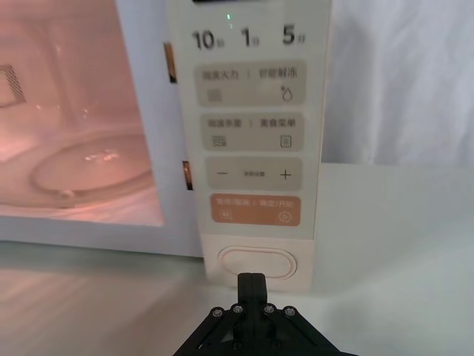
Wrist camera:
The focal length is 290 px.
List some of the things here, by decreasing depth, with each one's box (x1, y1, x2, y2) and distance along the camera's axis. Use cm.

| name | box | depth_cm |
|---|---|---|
| white curtain | [323, 0, 474, 168] | 44.9 |
| glass turntable plate | [0, 129, 153, 208] | 35.2 |
| white microwave oven | [0, 0, 474, 289] | 17.3 |

